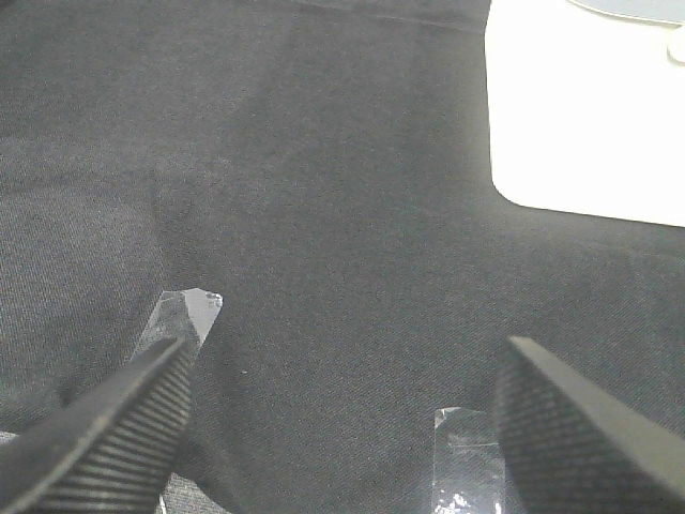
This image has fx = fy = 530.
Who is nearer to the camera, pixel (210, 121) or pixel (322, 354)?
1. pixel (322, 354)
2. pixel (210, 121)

1

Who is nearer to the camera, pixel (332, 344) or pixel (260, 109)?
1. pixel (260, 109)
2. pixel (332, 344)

2

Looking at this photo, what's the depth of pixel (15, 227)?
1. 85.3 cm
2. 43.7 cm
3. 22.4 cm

2

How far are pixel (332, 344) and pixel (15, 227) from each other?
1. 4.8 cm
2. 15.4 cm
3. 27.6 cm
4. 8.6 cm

3

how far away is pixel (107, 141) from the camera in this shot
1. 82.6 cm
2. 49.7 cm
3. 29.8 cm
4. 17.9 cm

2

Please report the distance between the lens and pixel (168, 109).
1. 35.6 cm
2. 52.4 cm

2

